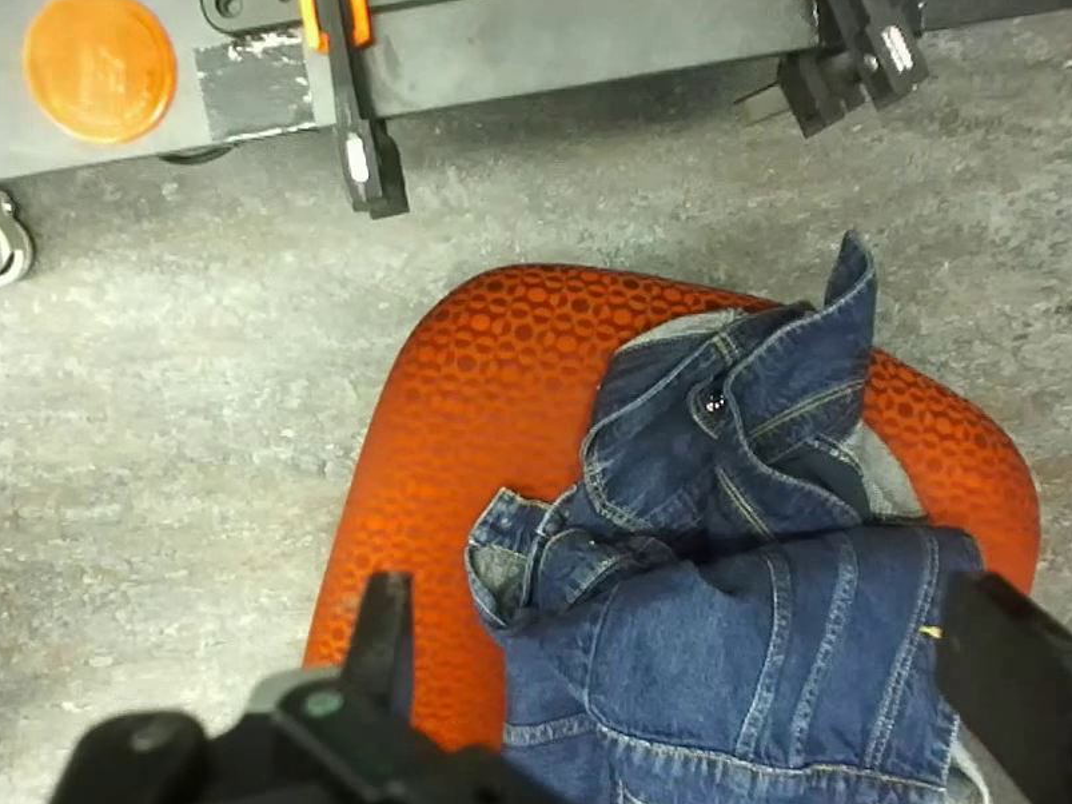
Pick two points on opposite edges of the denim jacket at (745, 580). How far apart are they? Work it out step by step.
Actual size ≈ 25.7 cm
Opposite edges: (506, 667), (901, 524)
Size in pixels = √((901 − 506)² + (667 − 524)²) = 420 px
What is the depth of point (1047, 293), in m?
1.253
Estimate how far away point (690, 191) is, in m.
1.200
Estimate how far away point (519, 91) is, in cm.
45.9
